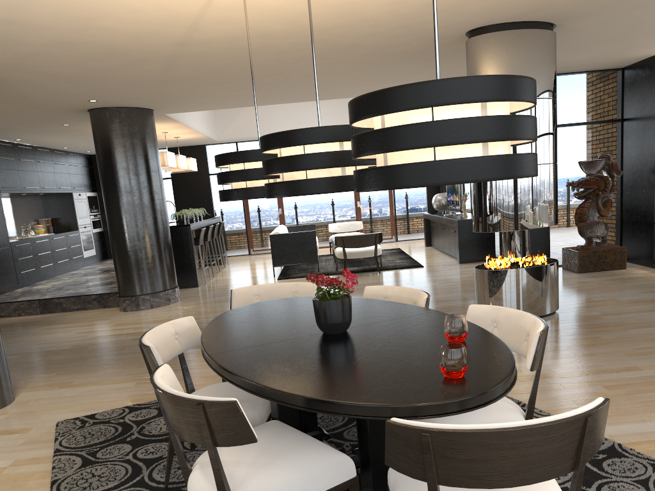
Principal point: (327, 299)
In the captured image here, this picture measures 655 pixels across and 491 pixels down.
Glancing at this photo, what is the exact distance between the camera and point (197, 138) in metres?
12.0

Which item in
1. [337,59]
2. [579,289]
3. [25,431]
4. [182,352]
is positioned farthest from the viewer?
[579,289]

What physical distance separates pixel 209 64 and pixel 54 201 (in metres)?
8.20

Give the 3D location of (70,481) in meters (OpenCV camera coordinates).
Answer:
(-1.39, 0.98, 3.05)

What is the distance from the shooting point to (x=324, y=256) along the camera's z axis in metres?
12.3

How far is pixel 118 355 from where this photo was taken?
5.63 metres

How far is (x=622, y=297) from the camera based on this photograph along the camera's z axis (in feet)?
20.1

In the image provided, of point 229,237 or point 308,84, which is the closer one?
point 308,84

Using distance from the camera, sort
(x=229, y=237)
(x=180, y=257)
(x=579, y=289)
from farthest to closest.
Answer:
(x=229, y=237)
(x=180, y=257)
(x=579, y=289)

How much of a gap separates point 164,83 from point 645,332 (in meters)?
5.43

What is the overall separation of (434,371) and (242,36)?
12.4ft

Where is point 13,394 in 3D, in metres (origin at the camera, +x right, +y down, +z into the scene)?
(-2.51, 0.76, 4.51)

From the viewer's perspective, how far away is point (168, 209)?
13.8 metres

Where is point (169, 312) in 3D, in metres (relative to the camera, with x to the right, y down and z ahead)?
(-2.13, 0.17, 7.60)

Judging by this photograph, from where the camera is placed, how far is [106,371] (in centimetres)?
511

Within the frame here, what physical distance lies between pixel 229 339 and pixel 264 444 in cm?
63

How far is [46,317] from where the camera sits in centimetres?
805

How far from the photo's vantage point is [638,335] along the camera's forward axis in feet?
15.6

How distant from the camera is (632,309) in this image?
5620 mm

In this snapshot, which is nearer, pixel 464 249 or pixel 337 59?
pixel 337 59

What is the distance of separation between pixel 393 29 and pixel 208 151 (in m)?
9.46

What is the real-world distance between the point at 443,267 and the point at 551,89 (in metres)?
4.33

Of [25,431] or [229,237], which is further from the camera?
[229,237]
